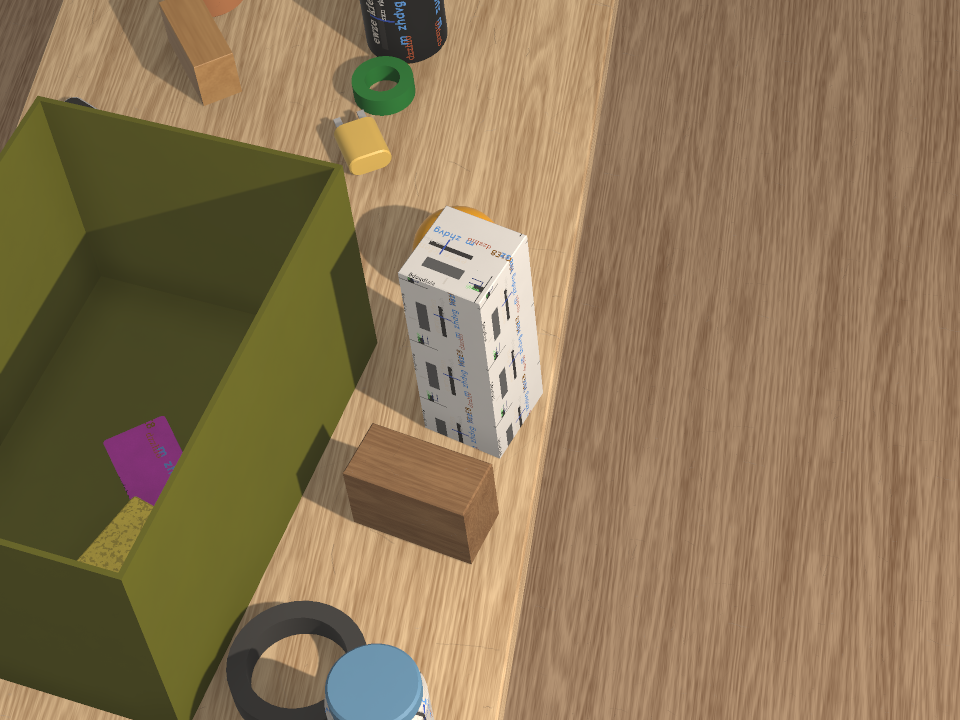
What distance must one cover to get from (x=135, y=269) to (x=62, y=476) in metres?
0.200

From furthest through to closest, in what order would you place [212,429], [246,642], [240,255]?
1. [240,255]
2. [246,642]
3. [212,429]

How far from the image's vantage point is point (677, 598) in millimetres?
2479

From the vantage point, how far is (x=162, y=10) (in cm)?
202.6

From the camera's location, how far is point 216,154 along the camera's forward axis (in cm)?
170.1

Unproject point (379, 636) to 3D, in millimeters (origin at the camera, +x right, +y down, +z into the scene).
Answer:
(-76, 208, 1668)

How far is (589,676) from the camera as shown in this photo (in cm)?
242.9

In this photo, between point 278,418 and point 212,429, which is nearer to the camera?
point 212,429

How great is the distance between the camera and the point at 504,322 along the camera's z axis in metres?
1.657

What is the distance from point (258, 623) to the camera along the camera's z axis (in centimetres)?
165.6

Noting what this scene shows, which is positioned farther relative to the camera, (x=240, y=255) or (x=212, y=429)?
(x=240, y=255)

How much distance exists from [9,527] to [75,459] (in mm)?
78

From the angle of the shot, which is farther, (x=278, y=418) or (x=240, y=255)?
(x=240, y=255)

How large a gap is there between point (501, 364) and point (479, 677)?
236 mm

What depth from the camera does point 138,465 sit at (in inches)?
69.96

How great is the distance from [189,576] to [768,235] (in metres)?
1.377

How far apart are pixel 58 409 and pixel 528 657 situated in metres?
0.800

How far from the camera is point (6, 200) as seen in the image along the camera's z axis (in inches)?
67.56

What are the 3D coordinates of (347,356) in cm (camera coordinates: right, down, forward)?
(-10.6, -0.3, 177.4)

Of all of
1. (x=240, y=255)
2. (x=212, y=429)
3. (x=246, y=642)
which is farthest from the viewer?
(x=240, y=255)

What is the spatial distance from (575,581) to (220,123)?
0.763 metres

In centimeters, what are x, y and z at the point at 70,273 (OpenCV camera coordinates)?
(-34.1, -7.2, 184.7)

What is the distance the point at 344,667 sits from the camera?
1.525 metres
